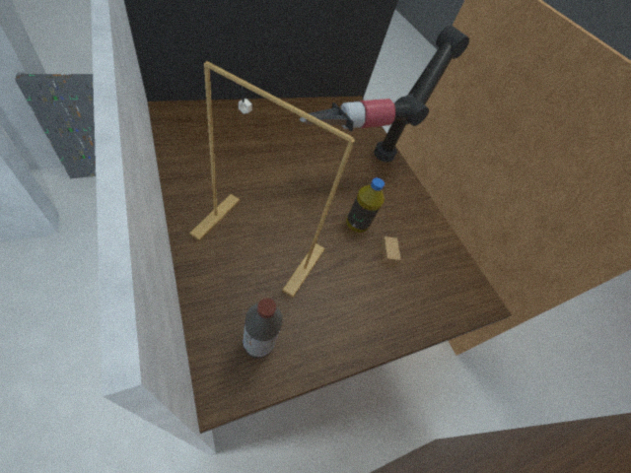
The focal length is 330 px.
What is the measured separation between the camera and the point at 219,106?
1.09 metres

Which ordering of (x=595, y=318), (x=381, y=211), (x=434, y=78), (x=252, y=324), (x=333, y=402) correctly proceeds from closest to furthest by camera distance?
(x=252, y=324) < (x=434, y=78) < (x=381, y=211) < (x=333, y=402) < (x=595, y=318)

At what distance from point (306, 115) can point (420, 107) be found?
0.46 meters

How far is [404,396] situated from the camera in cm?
135.1

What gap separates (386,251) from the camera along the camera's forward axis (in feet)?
2.79

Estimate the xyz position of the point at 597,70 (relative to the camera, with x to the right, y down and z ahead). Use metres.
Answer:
(0.722, -0.425, 0.836)

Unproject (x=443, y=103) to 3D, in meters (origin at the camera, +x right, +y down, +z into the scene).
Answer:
(0.513, -0.533, 1.314)

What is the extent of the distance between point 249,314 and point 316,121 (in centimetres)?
33.3

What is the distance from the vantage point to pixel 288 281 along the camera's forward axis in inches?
29.95

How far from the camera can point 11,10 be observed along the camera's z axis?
48.93 inches

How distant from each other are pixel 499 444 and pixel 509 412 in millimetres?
728

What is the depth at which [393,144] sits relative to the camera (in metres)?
1.06

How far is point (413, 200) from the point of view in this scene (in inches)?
40.26

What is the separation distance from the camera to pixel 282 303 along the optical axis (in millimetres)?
739

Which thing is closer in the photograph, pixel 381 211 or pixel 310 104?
pixel 381 211

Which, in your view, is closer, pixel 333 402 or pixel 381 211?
pixel 381 211

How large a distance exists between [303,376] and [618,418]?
2.077 ft
